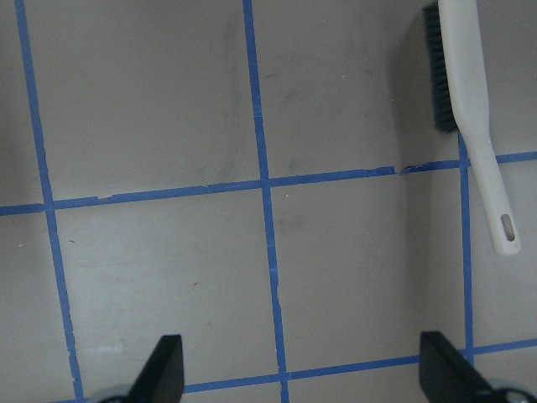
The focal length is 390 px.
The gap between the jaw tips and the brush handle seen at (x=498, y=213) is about 31.7 centimeters.
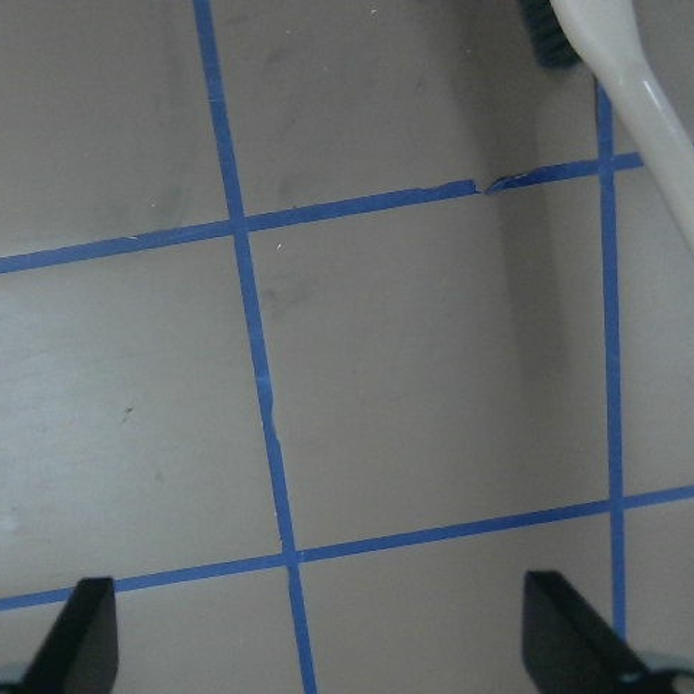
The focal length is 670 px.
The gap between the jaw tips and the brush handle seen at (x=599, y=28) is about 34.6 centimeters.
